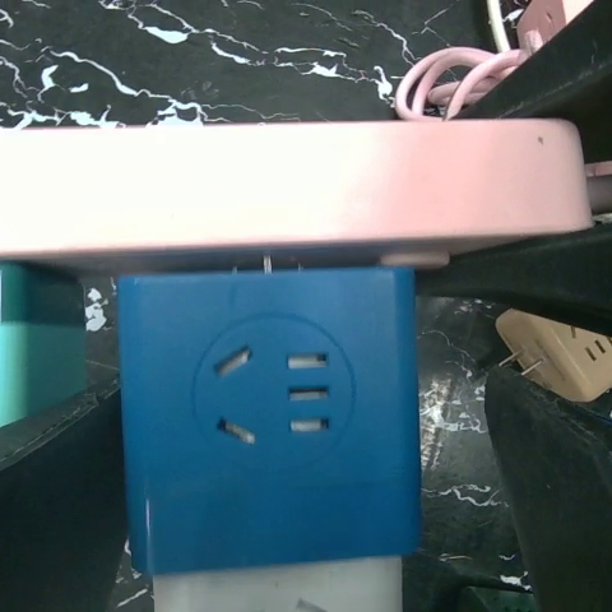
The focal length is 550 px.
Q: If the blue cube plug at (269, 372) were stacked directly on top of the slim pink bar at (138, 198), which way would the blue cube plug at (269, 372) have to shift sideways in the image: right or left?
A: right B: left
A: B
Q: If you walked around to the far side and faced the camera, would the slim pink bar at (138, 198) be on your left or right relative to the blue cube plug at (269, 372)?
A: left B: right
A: B
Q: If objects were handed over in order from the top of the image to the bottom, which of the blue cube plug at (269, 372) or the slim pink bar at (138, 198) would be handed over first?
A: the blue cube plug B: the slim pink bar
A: B
